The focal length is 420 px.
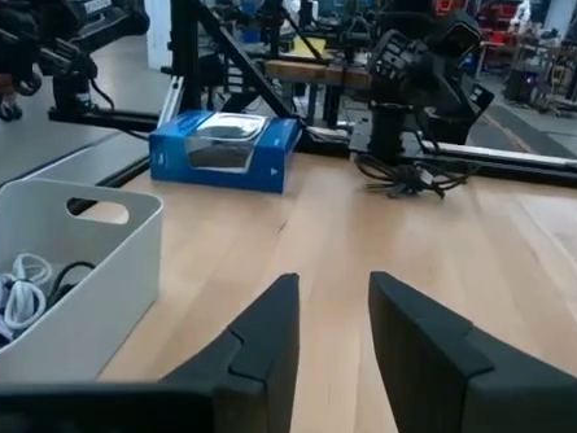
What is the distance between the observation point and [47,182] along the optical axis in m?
0.360

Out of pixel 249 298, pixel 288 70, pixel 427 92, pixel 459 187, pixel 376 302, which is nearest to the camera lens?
pixel 376 302

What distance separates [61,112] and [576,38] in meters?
5.257

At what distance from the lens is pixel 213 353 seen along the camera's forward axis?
6.5 centimetres

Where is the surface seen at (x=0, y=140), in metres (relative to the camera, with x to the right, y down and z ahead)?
(-1.997, -0.526, 2.960)

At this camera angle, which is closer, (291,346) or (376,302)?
(291,346)

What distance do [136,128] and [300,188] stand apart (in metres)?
0.386

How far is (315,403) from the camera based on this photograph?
0.284m

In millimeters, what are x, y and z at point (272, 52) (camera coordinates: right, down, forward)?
(-77, -823, 2124)

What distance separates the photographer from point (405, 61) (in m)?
0.514

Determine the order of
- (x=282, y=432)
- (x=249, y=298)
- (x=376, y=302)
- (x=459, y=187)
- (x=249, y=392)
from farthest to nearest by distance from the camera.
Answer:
1. (x=459, y=187)
2. (x=249, y=298)
3. (x=376, y=302)
4. (x=282, y=432)
5. (x=249, y=392)

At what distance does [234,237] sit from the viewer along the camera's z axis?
46.1cm

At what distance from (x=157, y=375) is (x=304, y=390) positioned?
0.334 ft

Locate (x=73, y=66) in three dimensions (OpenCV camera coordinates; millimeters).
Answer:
(-384, -268, 762)

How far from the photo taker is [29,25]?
66.2cm

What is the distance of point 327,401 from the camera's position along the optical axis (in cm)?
28.5

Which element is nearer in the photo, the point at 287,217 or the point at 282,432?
the point at 282,432

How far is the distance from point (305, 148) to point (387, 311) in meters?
0.670

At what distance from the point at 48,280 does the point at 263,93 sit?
0.491 m

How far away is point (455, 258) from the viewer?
455mm

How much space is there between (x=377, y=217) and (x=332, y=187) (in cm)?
10.3

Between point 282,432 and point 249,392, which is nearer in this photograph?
point 249,392

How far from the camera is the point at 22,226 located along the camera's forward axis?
1.180 ft
